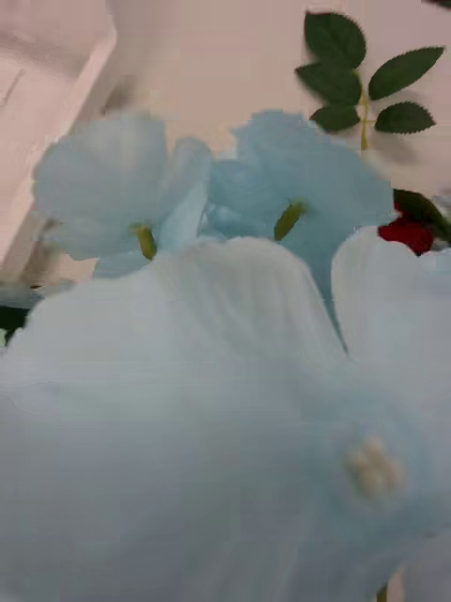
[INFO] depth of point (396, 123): 294 mm
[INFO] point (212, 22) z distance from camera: 324 mm
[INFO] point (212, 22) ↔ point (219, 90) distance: 70 mm
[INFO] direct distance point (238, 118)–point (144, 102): 79 mm
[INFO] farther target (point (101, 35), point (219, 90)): point (219, 90)
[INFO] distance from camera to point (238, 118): 308 mm
